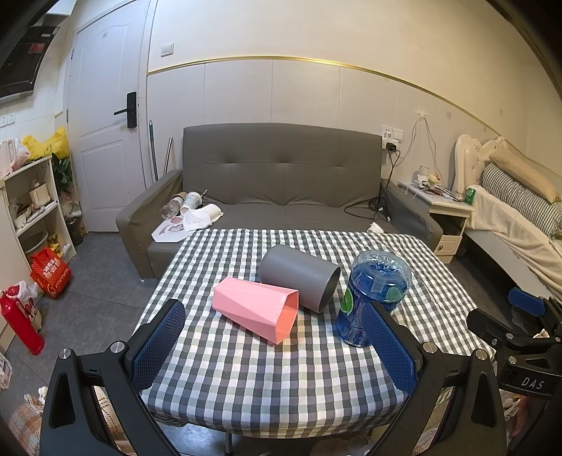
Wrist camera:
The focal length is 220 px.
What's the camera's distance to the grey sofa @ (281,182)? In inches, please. 45.7 in
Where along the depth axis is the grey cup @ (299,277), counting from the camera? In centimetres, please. 27.4 cm
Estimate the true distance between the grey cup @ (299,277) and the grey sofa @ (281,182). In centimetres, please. 95.9 cm
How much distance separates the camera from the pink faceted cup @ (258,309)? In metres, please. 0.228 m
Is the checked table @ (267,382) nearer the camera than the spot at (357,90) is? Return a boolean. true
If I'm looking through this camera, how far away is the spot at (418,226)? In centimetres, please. 83.4 cm
